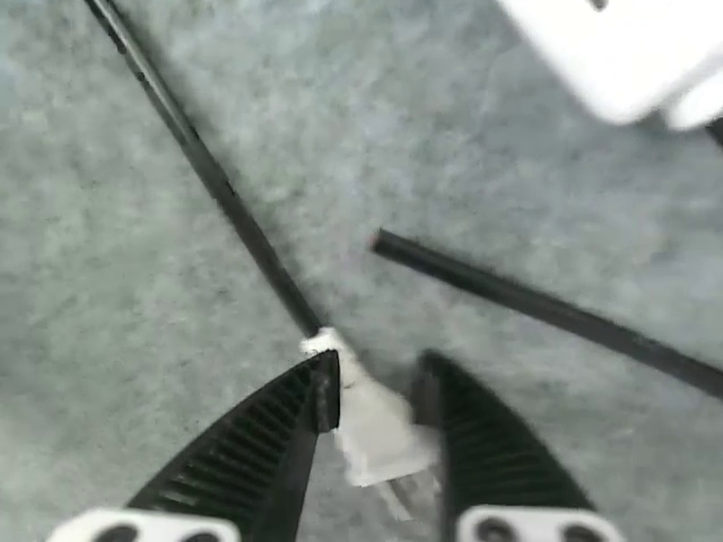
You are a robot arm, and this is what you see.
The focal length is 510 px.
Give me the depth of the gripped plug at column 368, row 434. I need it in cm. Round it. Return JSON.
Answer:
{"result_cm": 12}
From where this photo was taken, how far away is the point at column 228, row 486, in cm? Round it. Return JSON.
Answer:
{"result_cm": 8}
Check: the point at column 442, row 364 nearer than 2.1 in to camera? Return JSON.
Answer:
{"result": false}
